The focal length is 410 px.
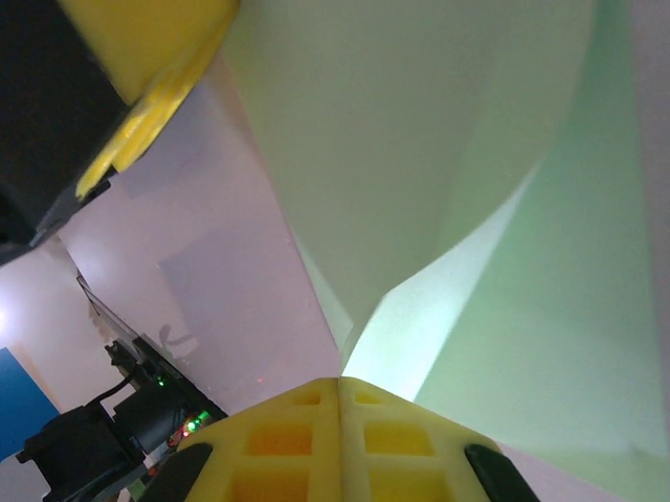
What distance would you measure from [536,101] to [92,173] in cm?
8.7

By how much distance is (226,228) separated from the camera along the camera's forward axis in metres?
0.179

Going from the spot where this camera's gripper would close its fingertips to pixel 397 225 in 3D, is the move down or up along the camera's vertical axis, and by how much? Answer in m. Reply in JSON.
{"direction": "up", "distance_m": 0.040}

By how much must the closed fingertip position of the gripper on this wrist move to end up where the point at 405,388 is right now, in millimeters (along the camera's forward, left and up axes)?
(49, -24, -14)

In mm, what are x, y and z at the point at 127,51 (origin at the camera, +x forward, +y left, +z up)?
(74, 38, 36)

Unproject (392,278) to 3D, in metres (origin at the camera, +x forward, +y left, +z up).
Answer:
(0.119, -0.017, -0.008)

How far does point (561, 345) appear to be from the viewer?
91 millimetres

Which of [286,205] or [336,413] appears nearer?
[336,413]

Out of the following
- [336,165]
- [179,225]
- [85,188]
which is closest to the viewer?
[85,188]

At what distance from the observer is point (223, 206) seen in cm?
17.1

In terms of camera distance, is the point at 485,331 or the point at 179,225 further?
the point at 179,225

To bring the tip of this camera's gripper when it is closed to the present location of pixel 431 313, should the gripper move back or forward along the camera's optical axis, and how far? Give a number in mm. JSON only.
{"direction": "forward", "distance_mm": 20}

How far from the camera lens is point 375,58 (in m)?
0.087

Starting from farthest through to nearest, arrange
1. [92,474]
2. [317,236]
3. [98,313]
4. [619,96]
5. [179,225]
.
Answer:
[98,313] → [92,474] → [179,225] → [317,236] → [619,96]

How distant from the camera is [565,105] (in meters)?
0.067

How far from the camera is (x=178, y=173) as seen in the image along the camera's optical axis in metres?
0.185

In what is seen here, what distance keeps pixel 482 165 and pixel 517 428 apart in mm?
77

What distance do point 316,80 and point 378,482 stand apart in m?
0.087

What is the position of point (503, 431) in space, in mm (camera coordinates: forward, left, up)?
(119, -49, -52)

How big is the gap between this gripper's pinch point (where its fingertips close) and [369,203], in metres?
0.050

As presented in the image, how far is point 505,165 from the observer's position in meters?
0.079

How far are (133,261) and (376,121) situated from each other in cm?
29.6

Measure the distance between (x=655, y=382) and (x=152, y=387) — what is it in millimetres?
459

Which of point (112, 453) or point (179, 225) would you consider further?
point (112, 453)

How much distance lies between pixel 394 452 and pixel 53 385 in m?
0.771

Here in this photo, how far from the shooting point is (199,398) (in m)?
0.412

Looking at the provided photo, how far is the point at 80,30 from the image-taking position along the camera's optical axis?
0.233 ft
